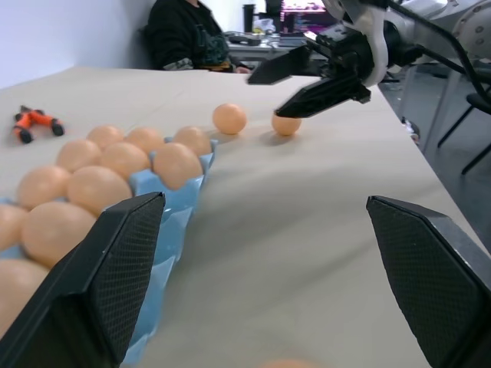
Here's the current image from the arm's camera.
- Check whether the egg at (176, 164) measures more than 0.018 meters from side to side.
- Yes
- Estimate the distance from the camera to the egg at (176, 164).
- The estimated depth of the egg at (176, 164) from the camera is 0.253 meters.
